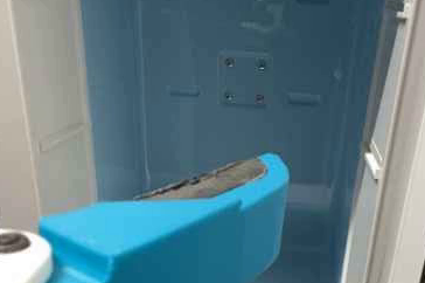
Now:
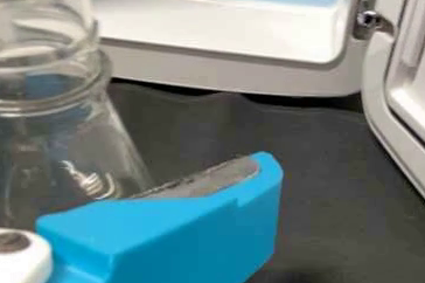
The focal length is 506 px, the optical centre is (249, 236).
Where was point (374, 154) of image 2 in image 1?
out of view
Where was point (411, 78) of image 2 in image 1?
out of view
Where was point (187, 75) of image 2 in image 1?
out of view
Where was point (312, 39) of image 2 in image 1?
out of view
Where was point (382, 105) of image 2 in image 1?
out of view
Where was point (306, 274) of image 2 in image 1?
out of view
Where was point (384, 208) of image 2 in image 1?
out of view
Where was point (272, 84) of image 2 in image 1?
out of view
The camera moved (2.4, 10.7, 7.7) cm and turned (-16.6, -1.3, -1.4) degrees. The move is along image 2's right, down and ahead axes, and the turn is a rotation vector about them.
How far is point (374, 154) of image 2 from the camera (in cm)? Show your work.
In image 1: out of view, so can't triangulate
Depth by eye ≈ 28.7 cm
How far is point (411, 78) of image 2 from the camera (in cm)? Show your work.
In image 1: out of view, so can't triangulate
Depth by eye ≈ 25.6 cm
